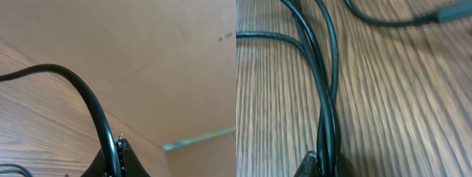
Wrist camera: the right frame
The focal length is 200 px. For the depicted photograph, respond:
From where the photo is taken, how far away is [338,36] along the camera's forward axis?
13.3cm

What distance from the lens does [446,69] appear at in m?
0.12

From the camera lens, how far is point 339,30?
0.445 feet

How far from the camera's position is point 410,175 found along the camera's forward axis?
0.305 ft

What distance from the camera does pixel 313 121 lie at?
0.10 meters

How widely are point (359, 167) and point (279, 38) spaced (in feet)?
0.31

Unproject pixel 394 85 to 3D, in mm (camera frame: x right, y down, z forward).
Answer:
(23, -2, 115)

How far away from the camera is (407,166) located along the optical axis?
9.5 centimetres

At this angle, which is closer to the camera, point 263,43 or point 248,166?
point 248,166

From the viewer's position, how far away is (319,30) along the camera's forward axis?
136 millimetres

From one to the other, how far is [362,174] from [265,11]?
134mm

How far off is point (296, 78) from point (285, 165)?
4.9 cm

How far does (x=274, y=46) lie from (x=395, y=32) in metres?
0.08

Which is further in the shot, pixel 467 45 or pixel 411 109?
pixel 467 45

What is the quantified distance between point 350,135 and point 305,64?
2.07 inches

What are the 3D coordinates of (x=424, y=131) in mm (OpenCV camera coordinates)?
(35, 21, 103)

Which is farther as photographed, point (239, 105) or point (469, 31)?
point (469, 31)

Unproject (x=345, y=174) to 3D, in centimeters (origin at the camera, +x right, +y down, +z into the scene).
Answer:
(-0.3, 3.1, 7.0)

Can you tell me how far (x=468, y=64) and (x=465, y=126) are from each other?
1.53 inches

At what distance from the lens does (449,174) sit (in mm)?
93

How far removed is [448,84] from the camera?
0.12m
